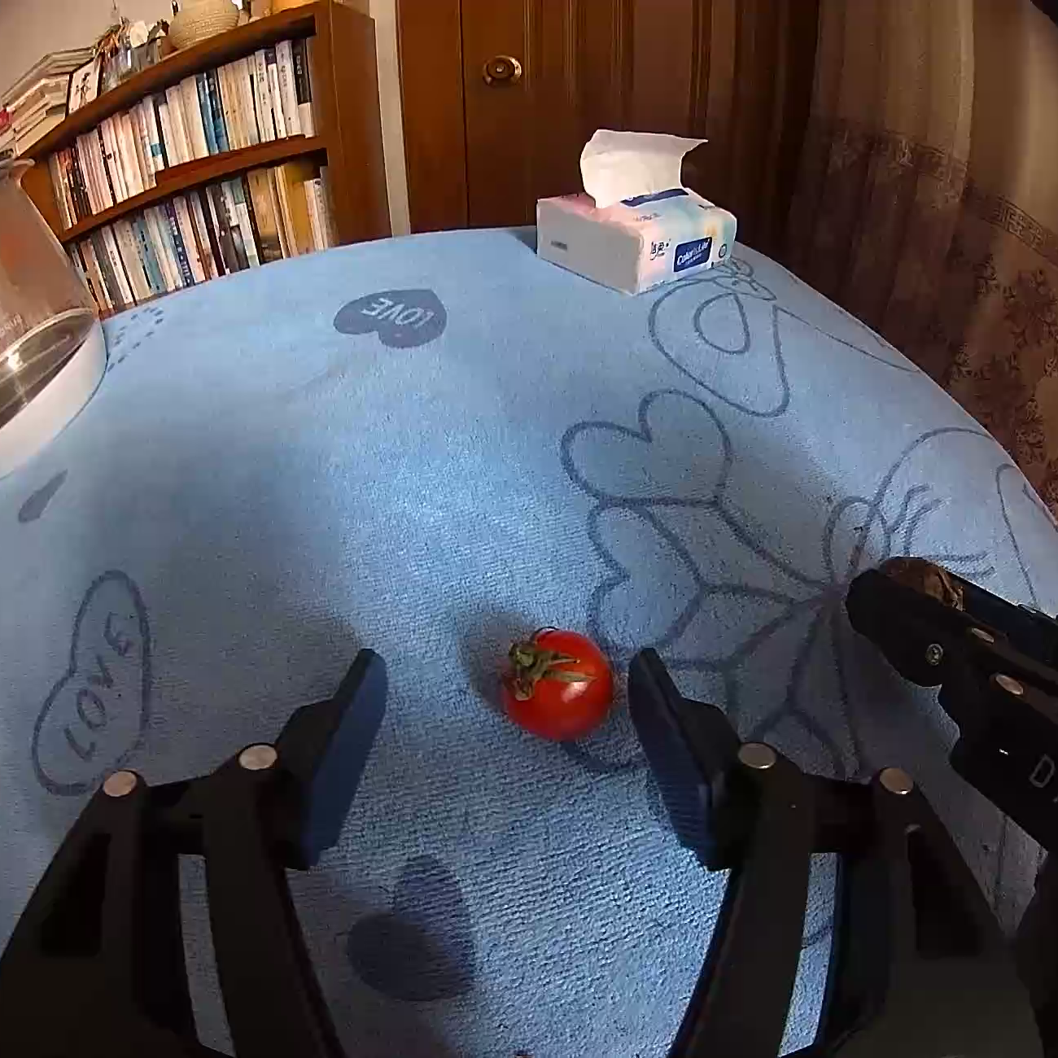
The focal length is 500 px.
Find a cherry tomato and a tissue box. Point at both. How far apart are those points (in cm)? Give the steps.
Cherry tomato: pixel (558, 684), depth ≈ 10.5 cm
Tissue box: pixel (640, 233), depth ≈ 24.9 cm
Gap across the image ≈ 22.0 cm
Depth gap = 24.9 - 10.5 = 14.4 cm
Distance = sqrt(gap across the image^2 + depth gap^2) = sqrt(22.0^2 + 14.4^2) = 26.3 cm
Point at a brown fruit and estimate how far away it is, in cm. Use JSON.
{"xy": [924, 574], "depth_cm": 10.9}
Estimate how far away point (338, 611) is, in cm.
14.1
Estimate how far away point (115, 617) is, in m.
0.134
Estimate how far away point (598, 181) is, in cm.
25.5
